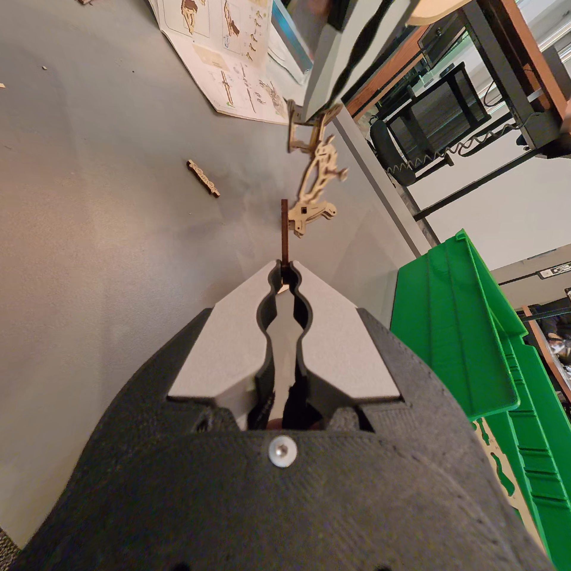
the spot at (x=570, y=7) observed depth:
2577 millimetres
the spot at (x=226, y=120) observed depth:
240 millimetres
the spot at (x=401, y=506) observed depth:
42 millimetres
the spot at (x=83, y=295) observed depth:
109 millimetres
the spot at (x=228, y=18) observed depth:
271 millimetres
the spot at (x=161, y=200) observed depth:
155 millimetres
